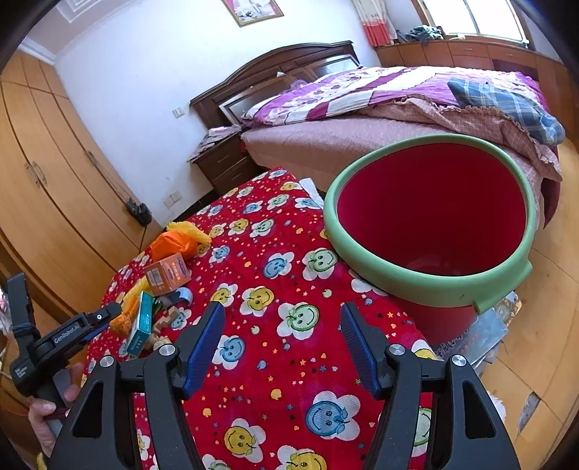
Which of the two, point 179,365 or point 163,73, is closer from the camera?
point 179,365

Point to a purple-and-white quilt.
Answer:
[347, 91]

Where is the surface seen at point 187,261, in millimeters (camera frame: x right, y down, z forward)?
(-162, 23, 348)

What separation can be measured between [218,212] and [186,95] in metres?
1.857

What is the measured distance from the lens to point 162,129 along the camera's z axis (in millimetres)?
1568

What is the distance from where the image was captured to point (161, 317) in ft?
0.847

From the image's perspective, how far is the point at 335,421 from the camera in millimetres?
108

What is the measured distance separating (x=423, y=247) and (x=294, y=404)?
1.178 ft

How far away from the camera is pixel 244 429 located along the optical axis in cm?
12.7

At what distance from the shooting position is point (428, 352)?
0.114 metres

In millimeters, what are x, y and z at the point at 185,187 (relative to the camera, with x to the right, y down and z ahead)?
(-924, -562, 1901)

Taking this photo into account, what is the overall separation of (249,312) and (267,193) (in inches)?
9.00

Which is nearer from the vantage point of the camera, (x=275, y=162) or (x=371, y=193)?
(x=371, y=193)

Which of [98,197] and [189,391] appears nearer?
[189,391]

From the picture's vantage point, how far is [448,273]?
32.5cm

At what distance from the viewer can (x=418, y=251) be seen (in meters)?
0.367

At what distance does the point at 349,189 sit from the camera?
0.875ft

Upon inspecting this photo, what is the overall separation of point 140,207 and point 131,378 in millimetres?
1844
